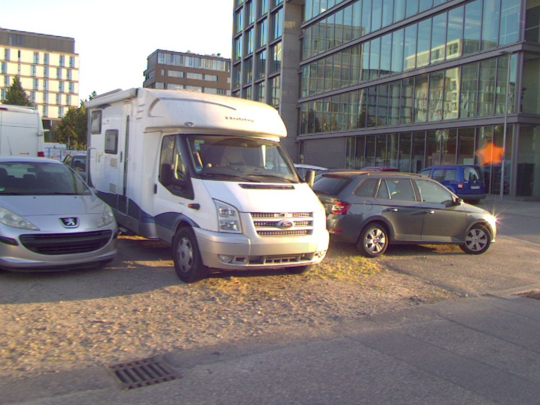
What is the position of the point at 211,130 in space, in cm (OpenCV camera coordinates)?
(-85, -100, 665)

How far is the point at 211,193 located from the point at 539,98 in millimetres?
25570

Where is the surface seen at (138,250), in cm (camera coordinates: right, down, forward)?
(-217, 76, 755)

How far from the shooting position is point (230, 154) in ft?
25.4

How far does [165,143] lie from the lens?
6.99 metres

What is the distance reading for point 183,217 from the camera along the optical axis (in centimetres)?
603

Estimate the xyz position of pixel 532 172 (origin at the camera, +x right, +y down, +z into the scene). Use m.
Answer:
(13.76, -1.56, 26.52)

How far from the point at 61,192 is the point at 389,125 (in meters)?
29.7

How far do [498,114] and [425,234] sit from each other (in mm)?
19318

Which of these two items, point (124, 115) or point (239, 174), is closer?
point (239, 174)

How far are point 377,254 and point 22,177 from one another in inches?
256

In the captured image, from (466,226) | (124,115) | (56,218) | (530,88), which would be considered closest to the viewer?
(56,218)

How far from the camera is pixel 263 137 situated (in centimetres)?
716

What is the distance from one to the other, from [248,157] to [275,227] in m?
2.34

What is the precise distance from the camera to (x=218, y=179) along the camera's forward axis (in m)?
5.89

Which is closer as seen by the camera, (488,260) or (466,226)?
(488,260)

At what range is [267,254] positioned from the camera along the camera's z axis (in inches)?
226

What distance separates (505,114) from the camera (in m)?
25.3

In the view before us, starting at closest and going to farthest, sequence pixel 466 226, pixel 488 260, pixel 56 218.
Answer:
1. pixel 56 218
2. pixel 488 260
3. pixel 466 226

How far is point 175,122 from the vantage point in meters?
6.36

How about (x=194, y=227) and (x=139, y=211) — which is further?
(x=139, y=211)

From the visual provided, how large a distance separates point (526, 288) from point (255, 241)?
3.98 metres

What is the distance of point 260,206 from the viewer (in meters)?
5.75
